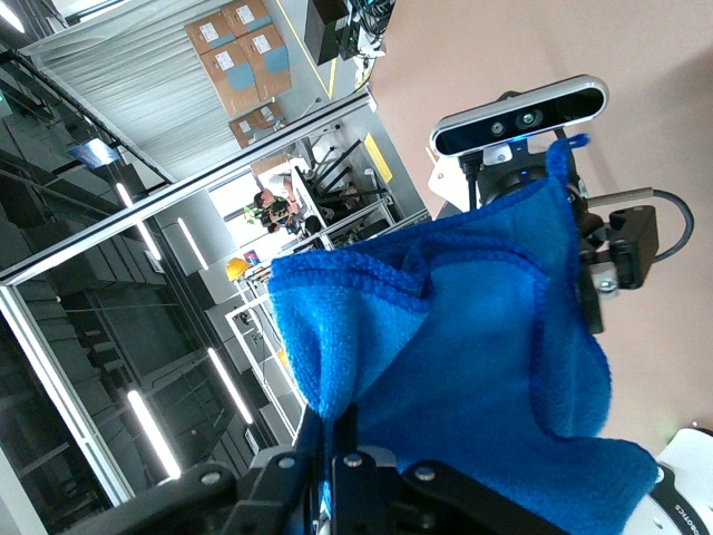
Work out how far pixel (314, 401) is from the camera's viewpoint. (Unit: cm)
14.1 cm
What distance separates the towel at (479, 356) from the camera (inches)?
6.5 in
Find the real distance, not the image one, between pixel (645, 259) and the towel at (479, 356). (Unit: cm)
17.3 cm
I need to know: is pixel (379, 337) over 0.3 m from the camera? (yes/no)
No
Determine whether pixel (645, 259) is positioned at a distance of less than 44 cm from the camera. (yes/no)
Yes
